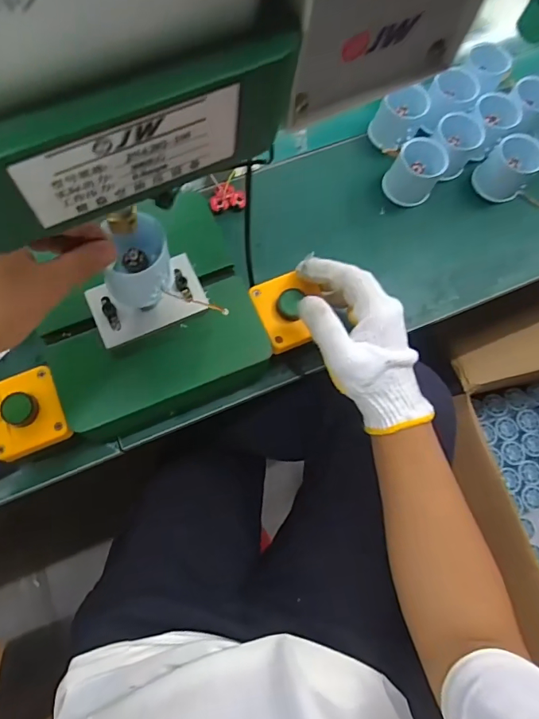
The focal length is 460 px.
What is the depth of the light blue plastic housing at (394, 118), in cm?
53.9
